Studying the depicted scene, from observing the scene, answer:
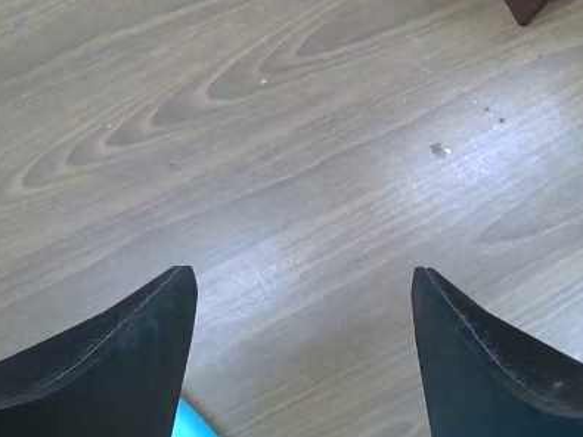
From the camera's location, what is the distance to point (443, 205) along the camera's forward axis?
12.73 inches

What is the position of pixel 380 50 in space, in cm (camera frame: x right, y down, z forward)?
(5.3, -10.0, 33.9)

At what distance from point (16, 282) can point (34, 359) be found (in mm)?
250

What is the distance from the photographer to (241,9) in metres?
0.343

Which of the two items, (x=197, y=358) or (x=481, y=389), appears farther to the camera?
(x=197, y=358)

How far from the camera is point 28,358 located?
0.091 meters

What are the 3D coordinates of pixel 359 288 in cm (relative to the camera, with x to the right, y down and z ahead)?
(3.7, 3.8, 31.6)

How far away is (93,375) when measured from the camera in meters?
0.088

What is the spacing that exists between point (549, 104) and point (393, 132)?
97mm

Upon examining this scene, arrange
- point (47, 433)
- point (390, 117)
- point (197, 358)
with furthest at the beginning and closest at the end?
1. point (390, 117)
2. point (197, 358)
3. point (47, 433)

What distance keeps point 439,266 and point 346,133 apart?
0.092 metres

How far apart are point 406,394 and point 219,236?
0.132 metres

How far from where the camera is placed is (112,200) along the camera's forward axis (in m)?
0.324

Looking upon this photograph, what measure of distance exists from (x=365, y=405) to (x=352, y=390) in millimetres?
10

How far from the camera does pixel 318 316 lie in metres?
0.313

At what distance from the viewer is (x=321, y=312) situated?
314 millimetres

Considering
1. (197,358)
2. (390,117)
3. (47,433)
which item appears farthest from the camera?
(390,117)

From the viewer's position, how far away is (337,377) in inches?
12.12

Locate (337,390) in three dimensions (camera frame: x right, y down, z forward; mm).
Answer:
(25, 91, 307)

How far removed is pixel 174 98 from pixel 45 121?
73 mm

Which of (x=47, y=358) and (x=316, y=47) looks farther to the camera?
(x=316, y=47)

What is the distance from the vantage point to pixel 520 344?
0.300 feet

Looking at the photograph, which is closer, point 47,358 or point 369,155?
point 47,358
